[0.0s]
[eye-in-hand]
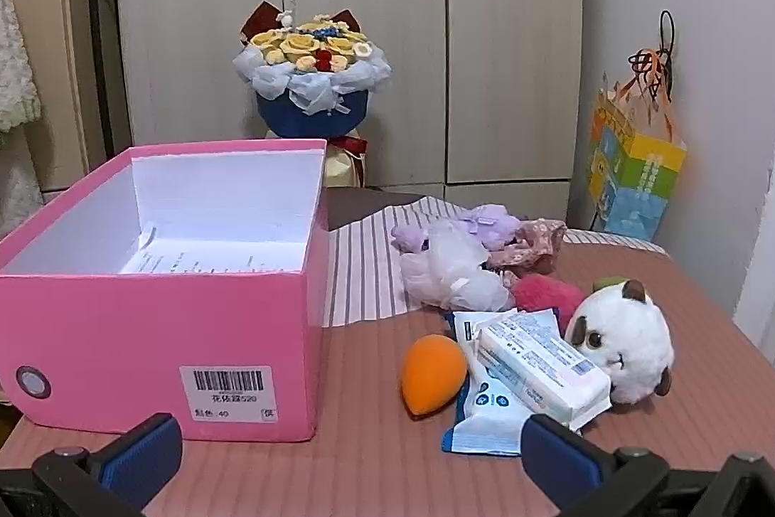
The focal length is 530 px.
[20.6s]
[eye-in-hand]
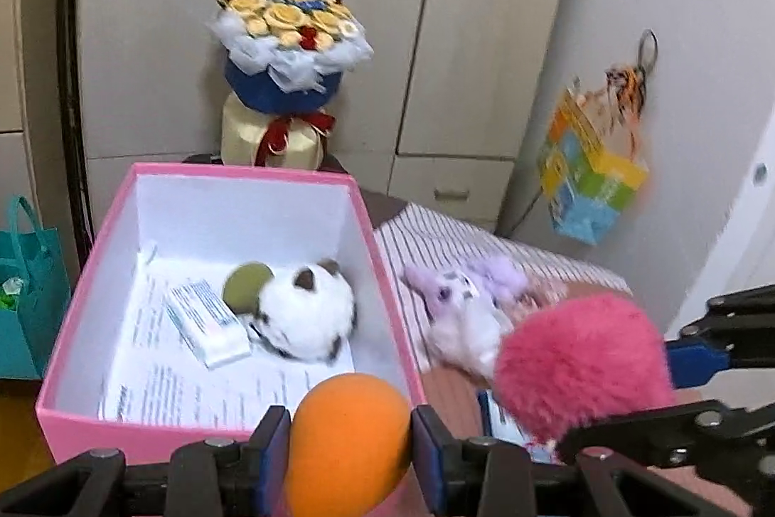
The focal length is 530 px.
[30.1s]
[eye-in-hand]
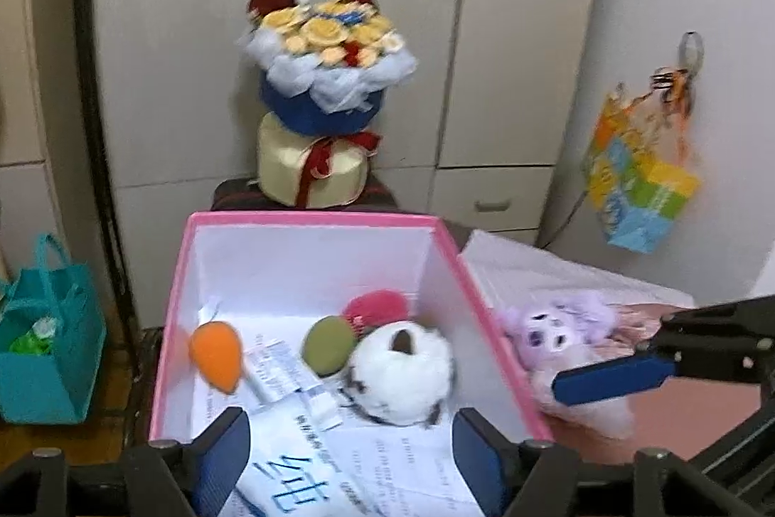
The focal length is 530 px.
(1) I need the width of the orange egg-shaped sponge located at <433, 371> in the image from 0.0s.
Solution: 4.1 centimeters
